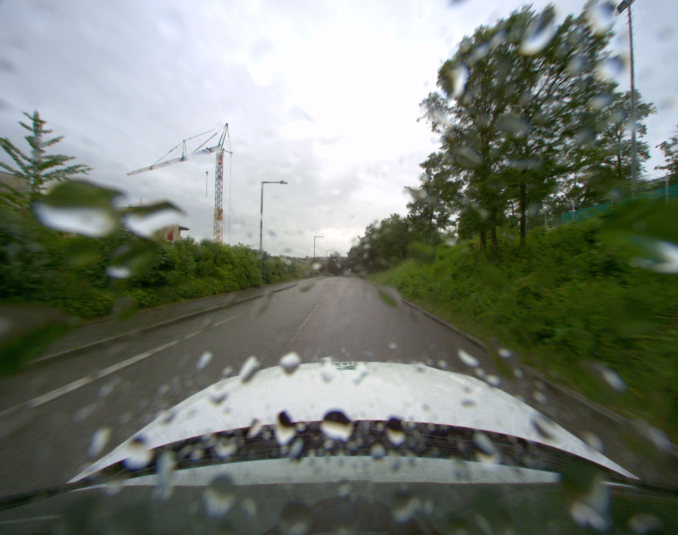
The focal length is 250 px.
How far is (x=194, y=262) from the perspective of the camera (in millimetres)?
12835

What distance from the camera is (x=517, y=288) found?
18.0ft

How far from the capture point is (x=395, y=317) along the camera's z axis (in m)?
7.60

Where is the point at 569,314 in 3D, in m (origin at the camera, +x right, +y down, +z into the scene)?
(3.45, 0.73, 3.87)

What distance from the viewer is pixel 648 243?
192 inches

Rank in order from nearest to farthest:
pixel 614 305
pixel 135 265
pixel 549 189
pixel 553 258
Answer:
pixel 614 305 → pixel 553 258 → pixel 549 189 → pixel 135 265

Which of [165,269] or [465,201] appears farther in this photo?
[165,269]

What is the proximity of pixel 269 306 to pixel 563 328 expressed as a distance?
30.6ft

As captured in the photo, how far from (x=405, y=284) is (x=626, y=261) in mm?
9860

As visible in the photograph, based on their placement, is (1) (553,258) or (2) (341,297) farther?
(2) (341,297)

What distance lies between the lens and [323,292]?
16.4 metres

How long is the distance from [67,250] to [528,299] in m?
10.2

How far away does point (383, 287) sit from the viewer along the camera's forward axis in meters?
18.9

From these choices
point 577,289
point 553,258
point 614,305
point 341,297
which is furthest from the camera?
point 341,297

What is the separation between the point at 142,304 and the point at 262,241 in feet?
38.2

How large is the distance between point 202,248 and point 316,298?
677cm

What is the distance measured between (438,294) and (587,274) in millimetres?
4515

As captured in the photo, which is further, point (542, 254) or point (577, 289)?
point (542, 254)

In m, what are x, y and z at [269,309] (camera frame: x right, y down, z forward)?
(-2.78, 1.61, 9.52)

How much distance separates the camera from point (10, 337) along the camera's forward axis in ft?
16.6

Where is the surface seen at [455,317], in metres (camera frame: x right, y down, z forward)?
(3.02, 1.37, 6.88)

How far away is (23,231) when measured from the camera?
5707mm

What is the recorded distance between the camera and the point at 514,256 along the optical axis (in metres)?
8.00
